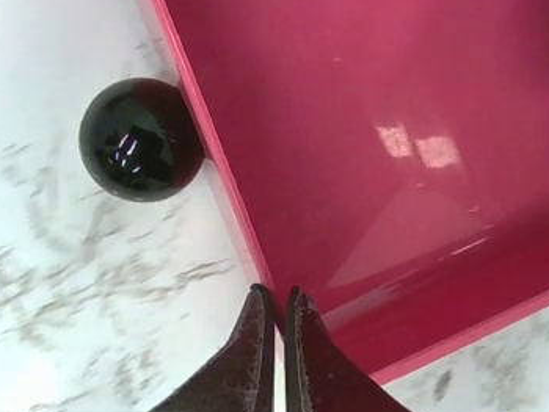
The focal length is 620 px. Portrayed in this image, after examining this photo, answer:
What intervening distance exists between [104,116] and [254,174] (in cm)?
5.0

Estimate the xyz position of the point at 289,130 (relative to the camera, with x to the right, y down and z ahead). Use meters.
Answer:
(0.005, -0.022, 0.184)

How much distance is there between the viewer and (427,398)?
0.228m

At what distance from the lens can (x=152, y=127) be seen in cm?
15.2

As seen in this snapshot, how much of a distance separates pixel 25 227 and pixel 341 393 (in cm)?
12.6

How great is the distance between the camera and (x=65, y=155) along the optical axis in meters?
0.179

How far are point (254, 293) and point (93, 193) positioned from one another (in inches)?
2.66

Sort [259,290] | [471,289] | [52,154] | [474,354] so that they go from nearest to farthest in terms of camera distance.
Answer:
[259,290] < [52,154] < [471,289] < [474,354]

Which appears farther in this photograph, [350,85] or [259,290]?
[350,85]

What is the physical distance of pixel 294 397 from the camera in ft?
0.285

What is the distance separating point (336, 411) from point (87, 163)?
0.101m

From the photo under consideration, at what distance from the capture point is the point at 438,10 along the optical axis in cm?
18.8

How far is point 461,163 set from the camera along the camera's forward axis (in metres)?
0.197

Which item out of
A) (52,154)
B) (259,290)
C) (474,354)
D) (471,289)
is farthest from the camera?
(474,354)

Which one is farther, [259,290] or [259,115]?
[259,115]

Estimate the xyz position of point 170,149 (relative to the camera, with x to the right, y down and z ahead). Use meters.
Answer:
(-0.026, -0.014, 0.154)

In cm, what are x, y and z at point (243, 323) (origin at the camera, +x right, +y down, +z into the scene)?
(-0.6, 2.4, 12.2)

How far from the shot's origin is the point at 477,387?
9.17 inches

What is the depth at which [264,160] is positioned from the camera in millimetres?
184

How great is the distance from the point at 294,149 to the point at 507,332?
0.379ft

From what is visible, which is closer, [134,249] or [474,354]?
[134,249]

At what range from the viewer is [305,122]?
185mm

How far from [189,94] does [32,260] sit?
78mm
